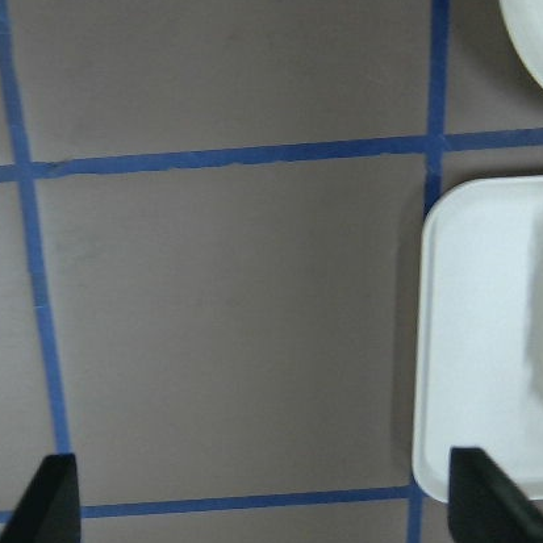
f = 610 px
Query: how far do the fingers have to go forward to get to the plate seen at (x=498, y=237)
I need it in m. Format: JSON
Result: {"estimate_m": 0.215}
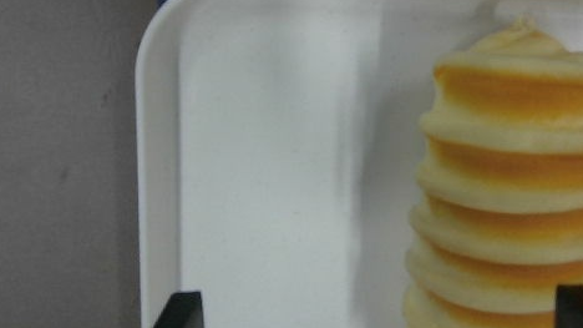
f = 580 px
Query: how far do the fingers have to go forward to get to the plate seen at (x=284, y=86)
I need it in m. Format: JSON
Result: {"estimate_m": 0.037}
